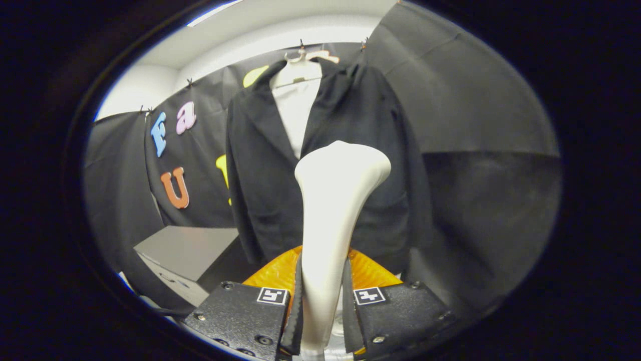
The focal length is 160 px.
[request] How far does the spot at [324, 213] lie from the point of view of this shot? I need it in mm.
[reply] Approximately 123 mm
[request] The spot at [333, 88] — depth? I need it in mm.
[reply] Approximately 276 mm
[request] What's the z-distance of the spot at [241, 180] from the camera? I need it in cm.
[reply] Approximately 33.6 cm
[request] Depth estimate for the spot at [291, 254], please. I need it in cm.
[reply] Approximately 11.9 cm
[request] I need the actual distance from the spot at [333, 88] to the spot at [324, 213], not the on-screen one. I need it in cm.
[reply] Approximately 29.1 cm
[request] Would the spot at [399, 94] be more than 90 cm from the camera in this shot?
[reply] No
